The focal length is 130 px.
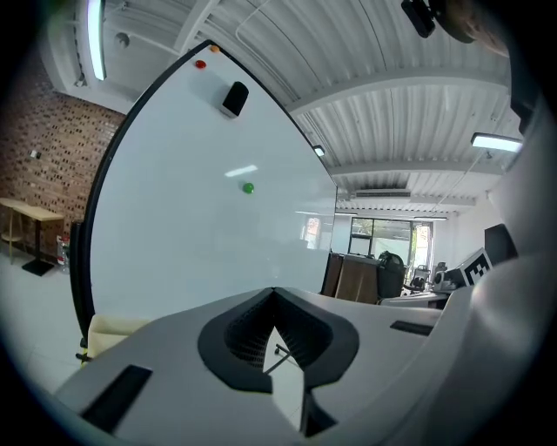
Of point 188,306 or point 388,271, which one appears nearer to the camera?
point 188,306

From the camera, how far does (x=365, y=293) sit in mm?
1797

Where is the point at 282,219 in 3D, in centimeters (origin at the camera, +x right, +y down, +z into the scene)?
(1.8, -0.4, 49.9)

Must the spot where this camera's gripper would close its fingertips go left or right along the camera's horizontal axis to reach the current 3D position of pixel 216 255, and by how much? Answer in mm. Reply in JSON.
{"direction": "left", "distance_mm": 159}

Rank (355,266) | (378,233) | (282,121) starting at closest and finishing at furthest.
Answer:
1. (282,121)
2. (355,266)
3. (378,233)

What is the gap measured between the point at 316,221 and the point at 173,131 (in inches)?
28.98

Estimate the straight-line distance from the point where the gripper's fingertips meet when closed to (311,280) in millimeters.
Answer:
761

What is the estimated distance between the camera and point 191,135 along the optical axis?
0.227 metres

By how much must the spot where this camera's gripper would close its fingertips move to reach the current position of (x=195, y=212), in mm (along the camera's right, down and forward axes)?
(-186, -71, 148)

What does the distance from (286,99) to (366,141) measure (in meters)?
1.483

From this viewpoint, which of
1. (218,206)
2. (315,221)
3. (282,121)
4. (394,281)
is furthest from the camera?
(394,281)

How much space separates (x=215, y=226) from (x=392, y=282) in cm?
169.1

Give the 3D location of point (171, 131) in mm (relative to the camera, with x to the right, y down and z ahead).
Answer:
(-219, -185, 193)

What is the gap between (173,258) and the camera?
0.224 m

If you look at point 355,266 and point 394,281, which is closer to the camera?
point 394,281

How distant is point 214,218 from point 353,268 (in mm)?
2407

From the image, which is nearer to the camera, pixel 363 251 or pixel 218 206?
pixel 218 206

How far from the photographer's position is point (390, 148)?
5.687 feet

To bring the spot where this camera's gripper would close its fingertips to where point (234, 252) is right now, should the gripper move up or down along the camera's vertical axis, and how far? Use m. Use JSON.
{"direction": "down", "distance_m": 0.031}

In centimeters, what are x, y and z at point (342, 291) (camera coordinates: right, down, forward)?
(116.0, 126.4, 205.5)

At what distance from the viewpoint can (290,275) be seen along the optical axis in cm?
57.3

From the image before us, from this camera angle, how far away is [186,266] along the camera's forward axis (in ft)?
0.804

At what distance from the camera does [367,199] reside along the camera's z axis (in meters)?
3.269

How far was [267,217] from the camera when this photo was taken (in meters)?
0.434

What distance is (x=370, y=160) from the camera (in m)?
2.239

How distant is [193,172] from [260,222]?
0.237 m

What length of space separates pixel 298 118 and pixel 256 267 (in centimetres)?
220.0
